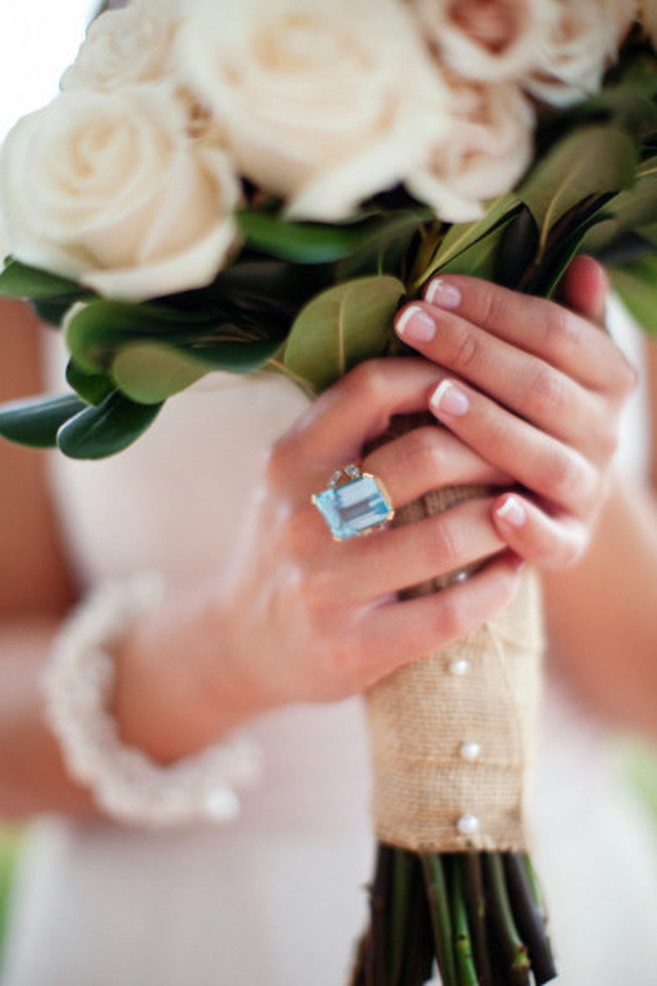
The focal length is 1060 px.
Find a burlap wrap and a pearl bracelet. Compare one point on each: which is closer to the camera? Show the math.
Burlap wrap: at (455, 720), depth ≈ 24.8 cm
Pearl bracelet: at (99, 728), depth ≈ 32.1 cm
Comparison: 24.8 < 32.1
Closer to the camera: burlap wrap
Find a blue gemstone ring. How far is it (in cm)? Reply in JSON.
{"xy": [353, 503], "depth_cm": 22.3}
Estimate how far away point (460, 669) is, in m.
0.25
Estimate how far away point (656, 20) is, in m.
0.19
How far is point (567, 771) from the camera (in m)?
0.38
